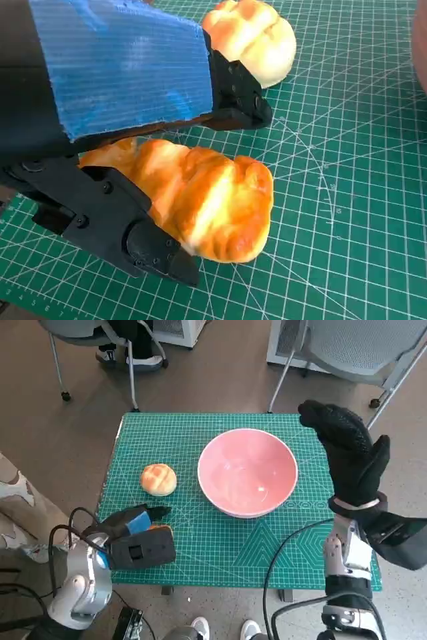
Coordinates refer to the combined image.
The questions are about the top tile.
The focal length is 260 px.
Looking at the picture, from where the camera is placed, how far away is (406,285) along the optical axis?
132mm

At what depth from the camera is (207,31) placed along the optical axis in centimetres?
19.2

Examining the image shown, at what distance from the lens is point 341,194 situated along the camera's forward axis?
6.31 inches

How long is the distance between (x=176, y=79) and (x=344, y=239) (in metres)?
0.130

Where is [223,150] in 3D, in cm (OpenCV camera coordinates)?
(0.7, -0.6, 18.6)

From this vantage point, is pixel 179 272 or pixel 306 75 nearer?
pixel 179 272

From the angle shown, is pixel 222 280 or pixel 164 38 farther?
pixel 222 280

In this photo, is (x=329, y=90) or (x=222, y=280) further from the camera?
(x=329, y=90)

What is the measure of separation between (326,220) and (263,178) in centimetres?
5.4

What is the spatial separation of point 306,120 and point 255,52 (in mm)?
61

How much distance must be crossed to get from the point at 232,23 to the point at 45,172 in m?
0.164

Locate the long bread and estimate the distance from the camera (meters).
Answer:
(200,196), 0.120 meters

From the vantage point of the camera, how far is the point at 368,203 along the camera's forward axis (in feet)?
0.510

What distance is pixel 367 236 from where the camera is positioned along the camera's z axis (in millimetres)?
146

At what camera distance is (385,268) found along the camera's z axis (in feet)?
0.450

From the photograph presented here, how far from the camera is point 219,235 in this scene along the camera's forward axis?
0.392 feet

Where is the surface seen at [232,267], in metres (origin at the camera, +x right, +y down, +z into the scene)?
(0.011, 0.060, 0.146)

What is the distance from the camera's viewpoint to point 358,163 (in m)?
0.170
